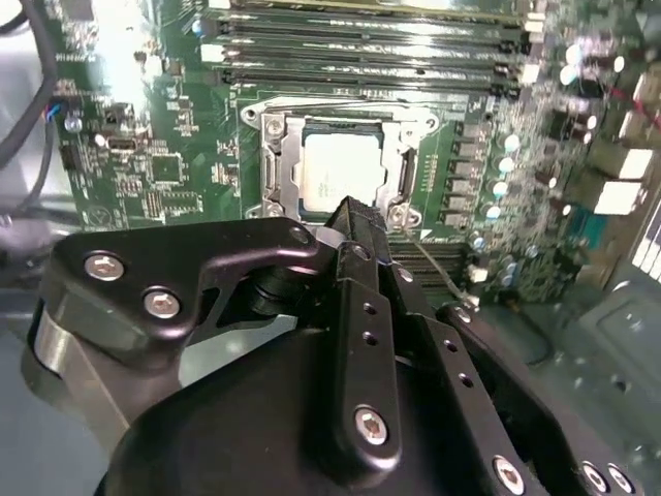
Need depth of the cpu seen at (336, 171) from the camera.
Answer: 221 millimeters
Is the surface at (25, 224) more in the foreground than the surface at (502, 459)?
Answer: No
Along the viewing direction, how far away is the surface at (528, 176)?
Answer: 241 millimeters
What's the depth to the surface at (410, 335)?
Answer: 104 millimeters
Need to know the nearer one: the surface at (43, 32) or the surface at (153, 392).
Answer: The surface at (153, 392)
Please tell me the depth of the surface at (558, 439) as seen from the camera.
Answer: 87 millimeters
